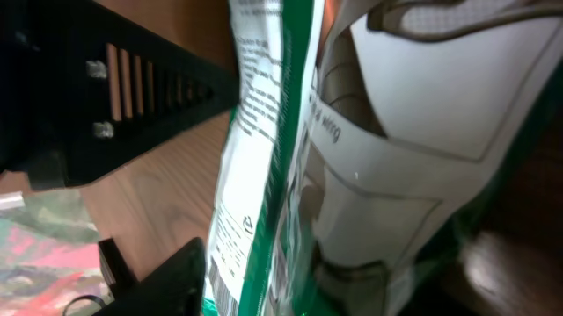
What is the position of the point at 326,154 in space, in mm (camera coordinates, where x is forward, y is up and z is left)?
(93, 1, -16)

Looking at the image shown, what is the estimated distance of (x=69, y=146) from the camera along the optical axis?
9.5 centimetres

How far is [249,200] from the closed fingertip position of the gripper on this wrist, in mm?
60

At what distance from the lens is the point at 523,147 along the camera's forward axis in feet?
0.206

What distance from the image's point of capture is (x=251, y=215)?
0.152 m

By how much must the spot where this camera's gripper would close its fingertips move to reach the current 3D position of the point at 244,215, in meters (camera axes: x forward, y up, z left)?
(0.062, 0.003, 0.018)

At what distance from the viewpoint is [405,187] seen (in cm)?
7.4

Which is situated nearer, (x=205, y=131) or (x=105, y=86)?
(x=105, y=86)

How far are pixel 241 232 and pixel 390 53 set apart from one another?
0.122 m

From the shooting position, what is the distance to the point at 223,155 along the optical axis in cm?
16.6

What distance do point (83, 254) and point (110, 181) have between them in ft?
1.892

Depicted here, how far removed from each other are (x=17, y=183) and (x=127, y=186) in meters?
0.540

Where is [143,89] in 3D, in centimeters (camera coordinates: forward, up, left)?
(11.3, 2.7, 5.4)

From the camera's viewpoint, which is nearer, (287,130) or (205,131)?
(287,130)

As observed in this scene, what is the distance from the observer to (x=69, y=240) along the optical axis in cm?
78.3

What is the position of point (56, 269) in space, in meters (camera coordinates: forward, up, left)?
(0.788, -0.314, 0.620)

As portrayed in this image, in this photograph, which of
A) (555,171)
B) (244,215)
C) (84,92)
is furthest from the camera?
(244,215)

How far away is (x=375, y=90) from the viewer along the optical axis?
0.078 m

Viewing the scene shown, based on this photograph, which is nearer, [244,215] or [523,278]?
[523,278]

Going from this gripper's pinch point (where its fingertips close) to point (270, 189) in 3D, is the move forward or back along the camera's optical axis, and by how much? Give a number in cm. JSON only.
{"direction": "forward", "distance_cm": 4.3}

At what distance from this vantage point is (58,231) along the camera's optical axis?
2.474ft

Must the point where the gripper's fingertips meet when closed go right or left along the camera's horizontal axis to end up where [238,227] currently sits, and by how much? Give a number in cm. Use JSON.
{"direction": "left", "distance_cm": 2.3}

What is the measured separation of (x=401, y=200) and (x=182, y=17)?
173 mm

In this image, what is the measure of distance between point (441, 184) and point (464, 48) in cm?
3.2

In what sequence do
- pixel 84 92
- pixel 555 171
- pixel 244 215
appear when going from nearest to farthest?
pixel 555 171
pixel 84 92
pixel 244 215

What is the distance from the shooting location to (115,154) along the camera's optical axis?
109 mm

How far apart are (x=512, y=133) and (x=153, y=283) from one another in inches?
3.43
